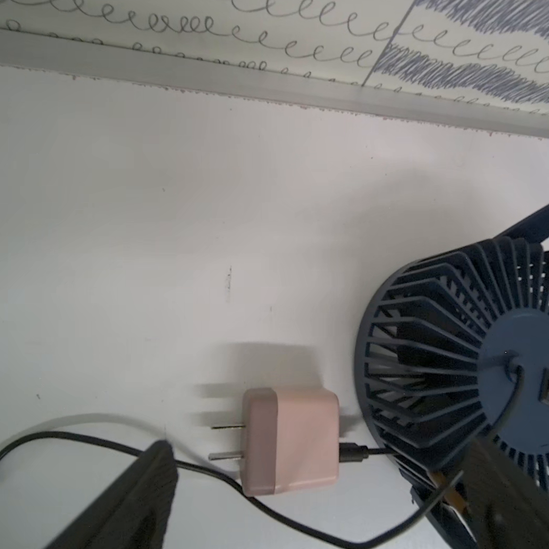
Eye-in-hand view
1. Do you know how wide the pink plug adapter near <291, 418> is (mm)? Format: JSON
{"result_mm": 45}
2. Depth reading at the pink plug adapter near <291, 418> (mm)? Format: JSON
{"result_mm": 163}
